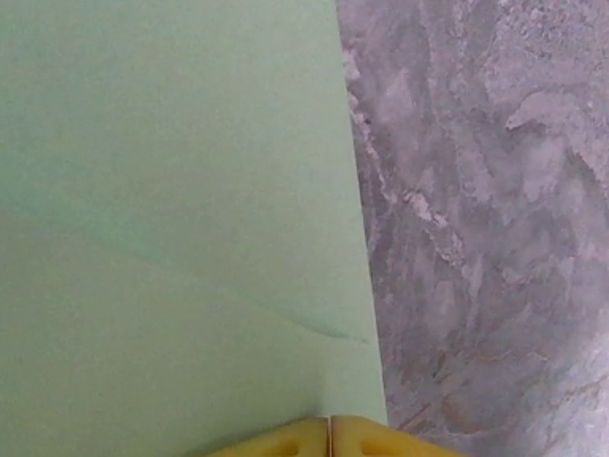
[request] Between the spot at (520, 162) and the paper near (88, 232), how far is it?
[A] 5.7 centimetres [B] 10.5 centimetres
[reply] B
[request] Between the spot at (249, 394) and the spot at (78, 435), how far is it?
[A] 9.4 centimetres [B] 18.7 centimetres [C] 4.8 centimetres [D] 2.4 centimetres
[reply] D
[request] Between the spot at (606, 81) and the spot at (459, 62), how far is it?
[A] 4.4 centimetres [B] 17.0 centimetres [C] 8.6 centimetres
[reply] C
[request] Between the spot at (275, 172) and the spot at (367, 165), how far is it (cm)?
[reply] 2.2 centimetres
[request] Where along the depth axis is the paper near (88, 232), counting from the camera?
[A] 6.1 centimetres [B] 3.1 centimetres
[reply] A
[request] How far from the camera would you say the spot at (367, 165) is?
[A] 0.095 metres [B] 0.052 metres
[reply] A
